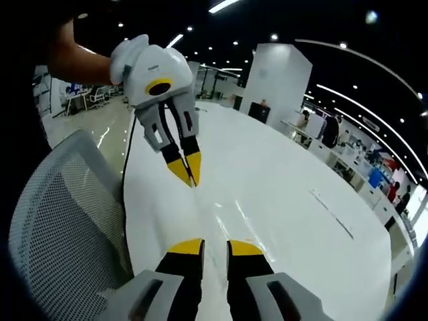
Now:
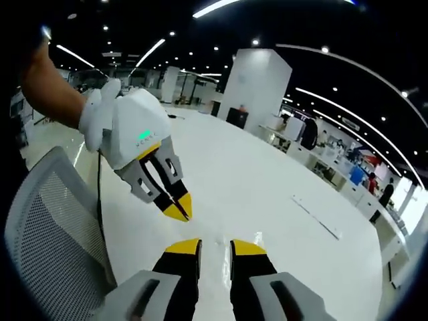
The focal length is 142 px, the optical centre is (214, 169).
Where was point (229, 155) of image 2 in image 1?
[251, 147]
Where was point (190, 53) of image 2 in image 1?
[210, 48]
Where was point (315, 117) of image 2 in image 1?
[337, 115]
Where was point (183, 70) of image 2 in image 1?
[203, 65]
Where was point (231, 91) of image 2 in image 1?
[253, 85]
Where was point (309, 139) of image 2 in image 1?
[330, 137]
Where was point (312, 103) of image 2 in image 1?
[333, 101]
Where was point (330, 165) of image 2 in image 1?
[350, 165]
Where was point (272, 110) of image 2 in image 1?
[294, 106]
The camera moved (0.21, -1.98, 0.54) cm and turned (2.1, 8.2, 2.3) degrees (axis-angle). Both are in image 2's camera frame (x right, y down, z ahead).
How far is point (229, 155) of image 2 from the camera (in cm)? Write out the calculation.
In image 1: (251, 147)
Lens distortion: small
With the camera's turn undone = (251, 147) rotated by (-2.1, -8.2, -2.3) degrees = (229, 152)
Parallax in y = 152 - 155 = -3 px, too small to triangulate
Depth: about 66.2 cm
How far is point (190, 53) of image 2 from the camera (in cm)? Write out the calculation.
In image 1: (210, 48)
Lens distortion: too large to triangulate
Depth: about 315.5 cm
